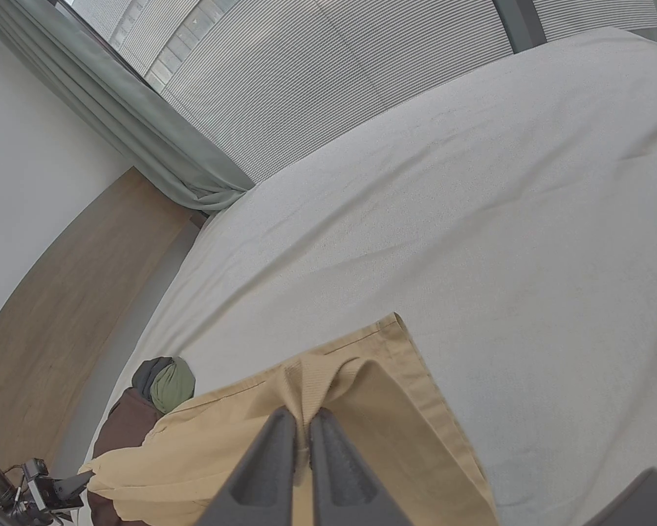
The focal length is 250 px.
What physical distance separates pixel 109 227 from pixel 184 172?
1.337 ft

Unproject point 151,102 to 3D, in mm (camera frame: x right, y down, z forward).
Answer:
(-718, -682, 800)

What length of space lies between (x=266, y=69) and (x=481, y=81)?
0.765m

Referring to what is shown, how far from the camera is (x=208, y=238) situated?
98.2 centimetres

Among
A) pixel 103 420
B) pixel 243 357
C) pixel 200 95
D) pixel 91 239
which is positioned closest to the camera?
pixel 243 357

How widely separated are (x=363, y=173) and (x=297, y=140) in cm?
62.0

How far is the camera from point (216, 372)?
39.6cm

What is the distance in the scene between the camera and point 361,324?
30.4 centimetres

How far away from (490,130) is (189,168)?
1114 mm

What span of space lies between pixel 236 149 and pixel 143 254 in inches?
24.82

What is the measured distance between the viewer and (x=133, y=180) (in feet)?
3.096

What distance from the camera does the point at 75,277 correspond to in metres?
0.649

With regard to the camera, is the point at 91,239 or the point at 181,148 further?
the point at 181,148

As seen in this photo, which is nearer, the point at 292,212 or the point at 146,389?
the point at 146,389

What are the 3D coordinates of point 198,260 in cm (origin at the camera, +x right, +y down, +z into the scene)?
(-49.0, -1.4, 88.0)

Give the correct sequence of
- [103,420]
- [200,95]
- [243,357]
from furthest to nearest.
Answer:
[200,95]
[103,420]
[243,357]

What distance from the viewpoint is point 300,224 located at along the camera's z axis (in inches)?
22.41

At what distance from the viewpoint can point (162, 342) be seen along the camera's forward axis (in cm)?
59.6

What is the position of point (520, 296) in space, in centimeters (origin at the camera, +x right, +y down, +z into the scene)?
(18.6, 3.0, 21.3)

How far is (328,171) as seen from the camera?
703 mm

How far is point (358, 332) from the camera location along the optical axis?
295mm

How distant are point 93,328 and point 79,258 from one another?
27.5 cm

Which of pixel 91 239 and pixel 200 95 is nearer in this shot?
pixel 91 239
